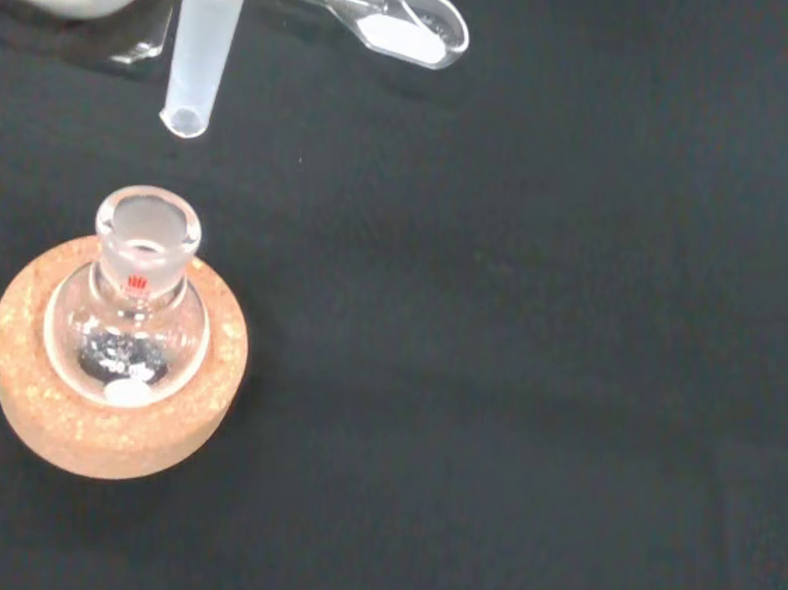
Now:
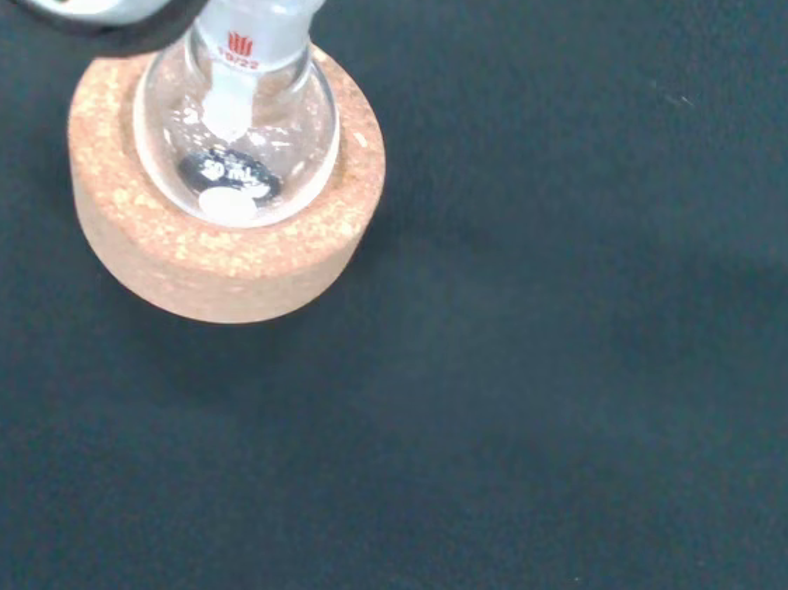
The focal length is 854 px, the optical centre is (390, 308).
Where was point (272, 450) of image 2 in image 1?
[155, 580]
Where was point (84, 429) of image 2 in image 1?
[3, 572]
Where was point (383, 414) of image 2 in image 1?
[247, 544]
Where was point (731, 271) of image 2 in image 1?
[535, 408]
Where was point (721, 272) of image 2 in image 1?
[527, 409]
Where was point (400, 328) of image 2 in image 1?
[263, 472]
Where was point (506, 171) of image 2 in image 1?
[355, 334]
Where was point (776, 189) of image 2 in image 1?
[574, 337]
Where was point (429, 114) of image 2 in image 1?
[293, 289]
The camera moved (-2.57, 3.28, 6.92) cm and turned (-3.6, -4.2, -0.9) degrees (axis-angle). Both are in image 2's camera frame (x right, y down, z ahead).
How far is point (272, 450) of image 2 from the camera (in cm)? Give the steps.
Same point in image 1: (155, 580)
Lens distortion: small
Corrected for the turn = (155, 580) rotated by (3.6, 4.2, 0.9) degrees = (221, 515)
Parallax in y = 515 - 450 = 65 px
Pixels from centre = 515 - 308 = 207 px
Depth = (focal length · move down - pixels from centre · move ahead) / parallax = (854 · 3.28 - 207 · 6.92) / 65 = (2801.12 - 1432.44) / 65 = 1368.68 / 65 = 21.1 cm
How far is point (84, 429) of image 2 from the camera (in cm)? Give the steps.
Same point in image 1: (3, 572)
Lens distortion: small
Corrected for the turn = (3, 572) rotated by (3.6, 4.2, 0.9) degrees = (78, 502)
Parallax in y = 502 - 429 = 73 px
Pixels from centre = 502 - 308 = 194 px
Depth = (focal length · move down - pixels from centre · move ahead) / parallax = (854 · 3.28 - 194 · 6.92) / 73 = (2801.12 - 1342.48) / 73 = 1458.64 / 73 = 20.0 cm
